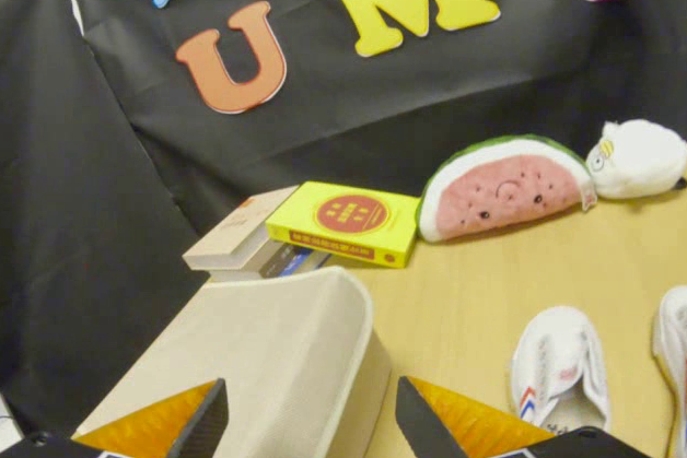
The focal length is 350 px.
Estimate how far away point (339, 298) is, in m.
0.31
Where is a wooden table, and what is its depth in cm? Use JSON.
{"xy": [594, 263], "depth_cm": 37.1}
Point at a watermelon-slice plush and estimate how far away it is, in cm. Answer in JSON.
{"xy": [501, 189], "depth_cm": 49.1}
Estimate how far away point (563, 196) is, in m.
0.46
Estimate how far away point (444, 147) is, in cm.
77.2
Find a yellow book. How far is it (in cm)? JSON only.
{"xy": [345, 223], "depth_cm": 61.9}
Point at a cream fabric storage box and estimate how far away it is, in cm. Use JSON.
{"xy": [277, 389], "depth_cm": 22.5}
